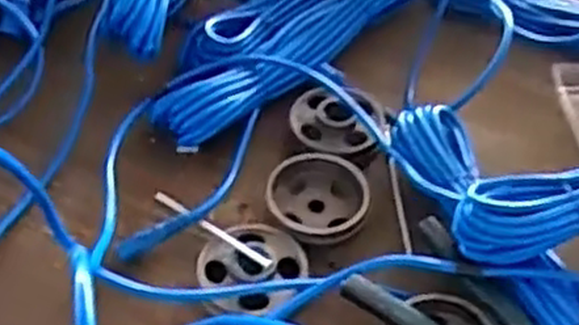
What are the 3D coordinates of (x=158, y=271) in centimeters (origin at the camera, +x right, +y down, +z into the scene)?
(-11.1, 9.3, 74.8)

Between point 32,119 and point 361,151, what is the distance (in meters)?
0.322

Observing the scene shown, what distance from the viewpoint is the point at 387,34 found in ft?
3.335

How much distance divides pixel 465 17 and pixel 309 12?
0.185m

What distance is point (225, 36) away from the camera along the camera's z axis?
0.890 metres

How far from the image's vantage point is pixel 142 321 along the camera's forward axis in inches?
26.55

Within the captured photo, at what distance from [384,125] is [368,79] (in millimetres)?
144

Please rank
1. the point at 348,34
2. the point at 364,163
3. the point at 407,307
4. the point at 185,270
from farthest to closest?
the point at 348,34
the point at 364,163
the point at 185,270
the point at 407,307

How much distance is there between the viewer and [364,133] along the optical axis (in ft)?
2.742

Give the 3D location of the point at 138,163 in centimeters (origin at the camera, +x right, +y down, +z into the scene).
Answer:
(-14.5, 0.1, 84.9)

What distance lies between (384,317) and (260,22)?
370mm

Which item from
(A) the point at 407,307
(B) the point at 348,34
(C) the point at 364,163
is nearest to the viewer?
(A) the point at 407,307

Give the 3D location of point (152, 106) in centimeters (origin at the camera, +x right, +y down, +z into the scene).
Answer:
(-12.9, -5.3, 83.2)

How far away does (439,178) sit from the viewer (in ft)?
2.523

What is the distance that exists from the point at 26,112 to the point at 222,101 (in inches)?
7.70

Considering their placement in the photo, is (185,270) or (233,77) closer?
(185,270)

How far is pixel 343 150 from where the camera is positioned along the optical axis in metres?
0.834

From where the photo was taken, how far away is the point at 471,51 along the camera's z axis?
0.981 metres

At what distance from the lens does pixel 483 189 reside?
0.704 metres

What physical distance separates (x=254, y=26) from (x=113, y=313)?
36.4 centimetres

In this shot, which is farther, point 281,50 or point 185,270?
point 281,50

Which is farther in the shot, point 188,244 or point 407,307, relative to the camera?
point 188,244

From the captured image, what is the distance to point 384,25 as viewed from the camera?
1.014 meters
